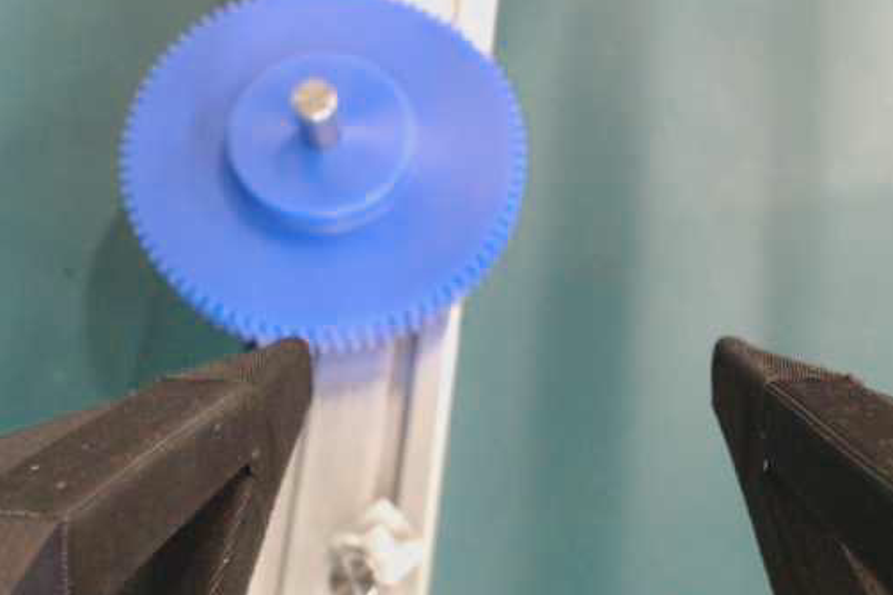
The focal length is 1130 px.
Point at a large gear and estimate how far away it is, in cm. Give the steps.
Location: (341, 244)
Edge pixels: (123, 135), (518, 201)
Size in pixels = √((518 - 123)² + (201 - 135)²) = 400 px
Real size ≈ 12.4 cm
Distance from the camera = focal length · real size / size in pixels = 1130 · 12.4 / 400 = 35.0 cm
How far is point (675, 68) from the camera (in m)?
0.434
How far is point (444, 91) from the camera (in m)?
0.355
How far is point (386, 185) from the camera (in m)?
0.337
